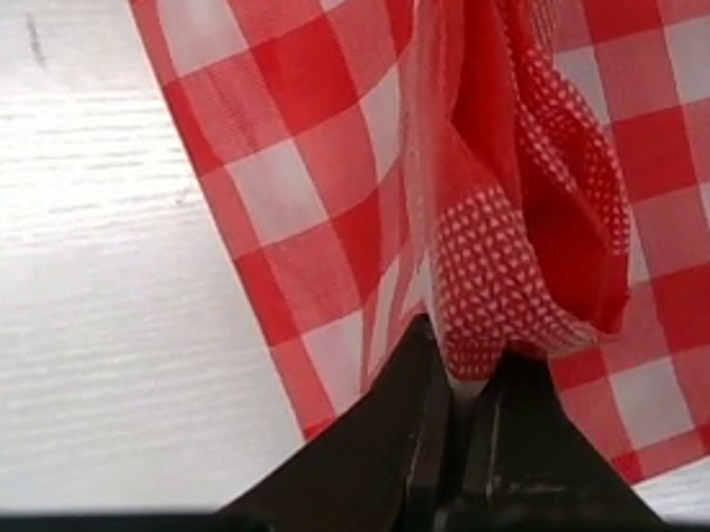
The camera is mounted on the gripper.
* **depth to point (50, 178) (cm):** 37
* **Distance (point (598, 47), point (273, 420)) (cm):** 19
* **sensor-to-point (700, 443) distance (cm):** 40
